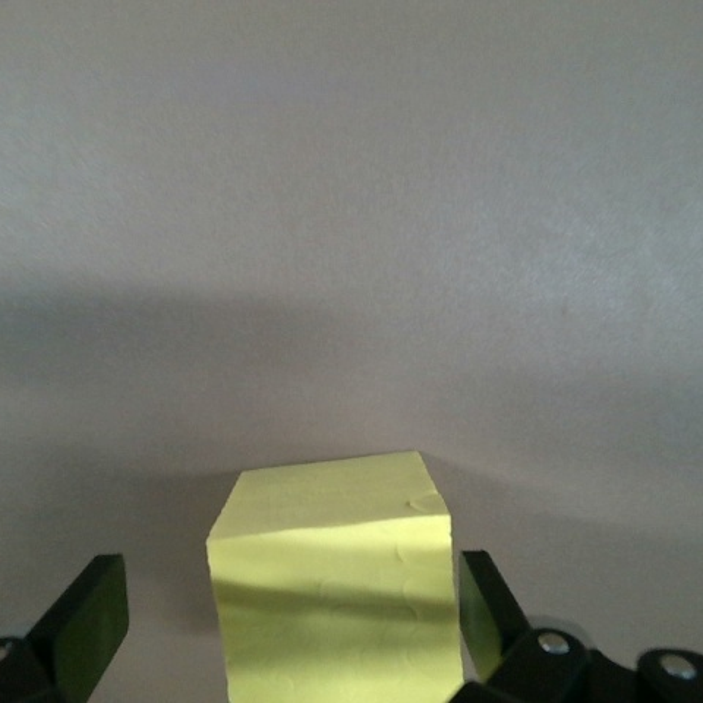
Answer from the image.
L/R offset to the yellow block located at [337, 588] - Right: 1.2 cm.
